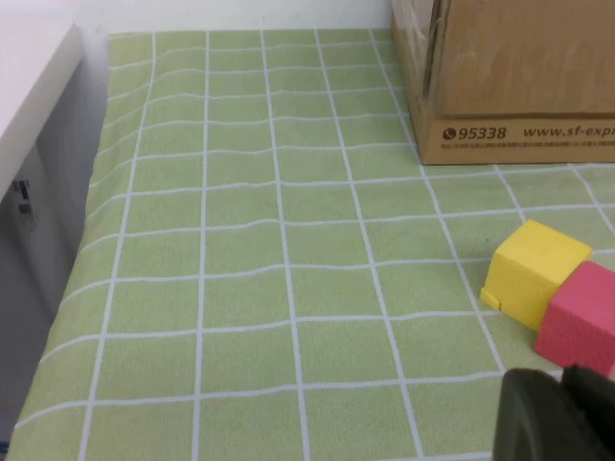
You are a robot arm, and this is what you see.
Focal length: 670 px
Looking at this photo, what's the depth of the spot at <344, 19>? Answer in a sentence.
The camera is 24.2 inches from the spot at <344, 19>.
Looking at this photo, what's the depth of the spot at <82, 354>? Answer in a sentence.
The camera is 12.9 inches from the spot at <82, 354>.
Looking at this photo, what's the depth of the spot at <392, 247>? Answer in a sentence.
The camera is 15.5 inches from the spot at <392, 247>.
